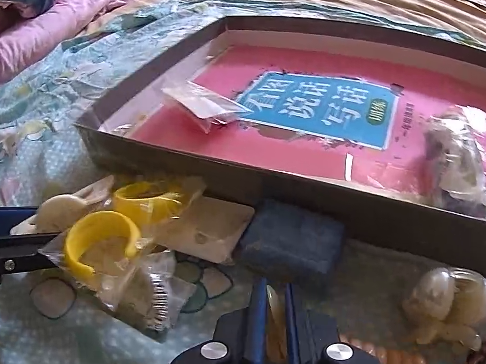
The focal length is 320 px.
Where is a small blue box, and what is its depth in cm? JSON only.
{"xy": [287, 243], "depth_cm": 14.0}
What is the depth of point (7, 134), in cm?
27.1
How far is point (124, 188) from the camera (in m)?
0.160
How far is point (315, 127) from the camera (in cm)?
22.1
